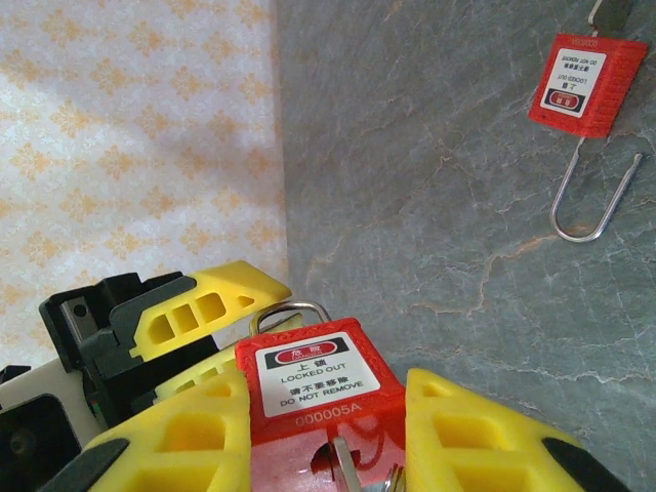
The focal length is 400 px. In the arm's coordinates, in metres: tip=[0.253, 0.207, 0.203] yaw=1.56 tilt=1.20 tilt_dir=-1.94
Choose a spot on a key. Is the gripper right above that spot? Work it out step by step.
Key: pixel (344, 467)
Spot straight below the gripper: (333, 393)
Offset right in the image ≈ 0.013 m
Offset up in the image ≈ -0.009 m
Image right, in the arm's axes = (cos(yaw), sin(yaw)) = (cos(1.56), sin(1.56)) = (0.011, 1.000)
Image up, in the arm's axes = (-sin(yaw), cos(yaw)) = (-1.000, 0.011)
Move = offset right × image right + offset up × image up = 0.013 × (0.011, 1.000) + (-0.009) × (-1.000, 0.011) = (0.009, 0.013) m
Target = tip + move = (0.253, 0.207) + (0.009, 0.013) = (0.262, 0.220) m
Distance to move = √(0.009² + 0.013²) = 0.016 m
Lined up (within 0.02 m)? 0.016 < 0.02, so yes
